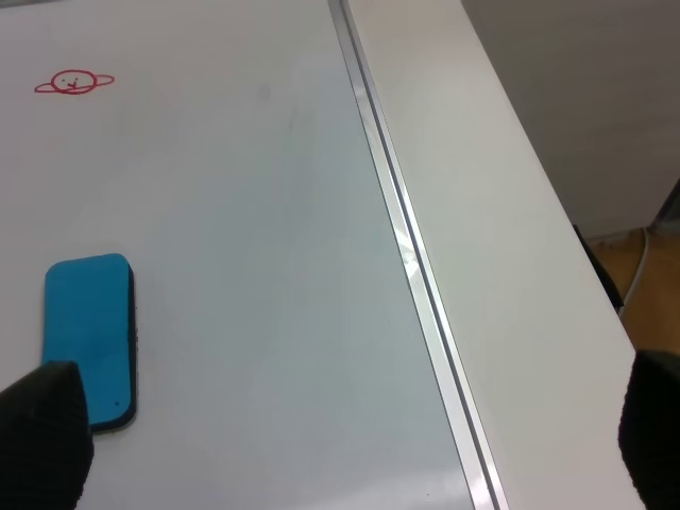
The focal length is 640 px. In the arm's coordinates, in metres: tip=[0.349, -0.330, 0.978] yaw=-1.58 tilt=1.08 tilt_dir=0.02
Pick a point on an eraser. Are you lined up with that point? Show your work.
Eraser: at (91, 340)
Going straight down, the gripper lands: below the image
Error right in the image ≈ -0.168 m
Error up in the image ≈ 0.163 m
Image right, in the arm's axes = (cos(yaw), sin(yaw)) = (cos(-1.58), sin(-1.58)) = (-0.009, -1.000)
Image up, in the arm's axes = (-sin(yaw), cos(yaw)) = (1.000, -0.009)
Move = error right · image right + error up · image up = -0.168 · (-0.009, -1.000) + 0.163 · (1.000, -0.009) = (0.165, 0.167) m
Target = tip + move = (0.349, -0.330) + (0.165, 0.167) = (0.514, -0.163) m
Distance to move = √(0.165² + 0.167²) = 0.235 m
Lined up (within 0.02 m)? 0.235 ≥ 0.02, so no
